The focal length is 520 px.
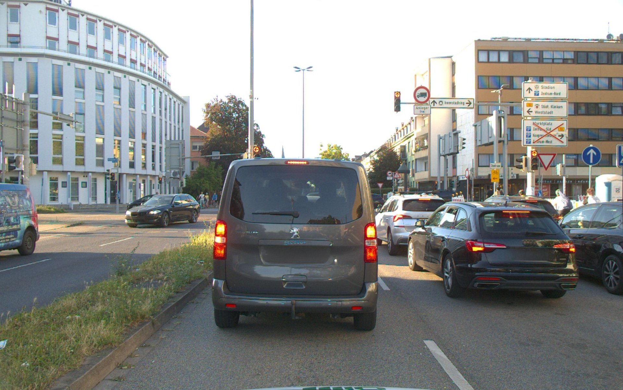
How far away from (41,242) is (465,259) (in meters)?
11.9

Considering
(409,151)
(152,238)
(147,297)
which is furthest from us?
(409,151)

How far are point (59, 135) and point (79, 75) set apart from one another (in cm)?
692

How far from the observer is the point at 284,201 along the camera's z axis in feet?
18.5

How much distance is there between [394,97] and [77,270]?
49.5 ft

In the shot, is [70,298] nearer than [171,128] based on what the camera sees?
Yes

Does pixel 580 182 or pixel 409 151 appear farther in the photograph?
pixel 409 151

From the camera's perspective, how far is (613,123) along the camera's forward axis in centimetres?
6081

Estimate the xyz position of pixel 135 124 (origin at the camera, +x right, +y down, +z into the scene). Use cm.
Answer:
(-2274, -800, 6576)

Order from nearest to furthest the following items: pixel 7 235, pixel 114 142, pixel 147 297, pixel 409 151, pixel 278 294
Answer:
pixel 278 294 < pixel 147 297 < pixel 7 235 < pixel 114 142 < pixel 409 151

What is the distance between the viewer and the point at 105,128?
61.4m

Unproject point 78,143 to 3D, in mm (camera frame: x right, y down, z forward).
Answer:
(-28654, -5529, 63046)

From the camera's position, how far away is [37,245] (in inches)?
557

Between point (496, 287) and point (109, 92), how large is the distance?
62357mm

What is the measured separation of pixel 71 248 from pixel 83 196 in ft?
162

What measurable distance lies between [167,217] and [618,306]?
2055 centimetres

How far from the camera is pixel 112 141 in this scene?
62290mm

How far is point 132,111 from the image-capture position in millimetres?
65178

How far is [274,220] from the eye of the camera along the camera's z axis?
550 centimetres

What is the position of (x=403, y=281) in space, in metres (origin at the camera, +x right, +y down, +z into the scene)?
(1.55, 1.53, 9.33)

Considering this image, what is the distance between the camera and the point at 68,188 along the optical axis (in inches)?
2283

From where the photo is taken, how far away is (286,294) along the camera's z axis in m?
5.41

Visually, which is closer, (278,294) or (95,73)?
(278,294)
